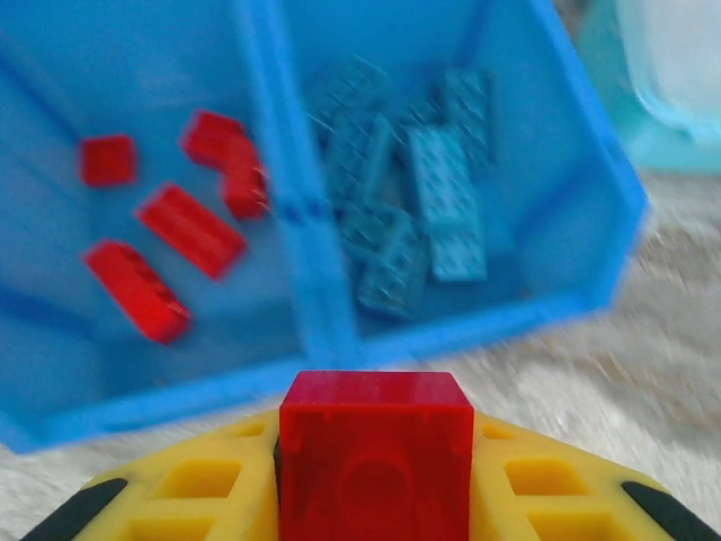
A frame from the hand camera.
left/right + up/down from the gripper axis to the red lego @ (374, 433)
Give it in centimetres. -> 0.0 cm right, then 1.6 cm up.
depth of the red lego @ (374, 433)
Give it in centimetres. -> Roughly 7.3 cm.
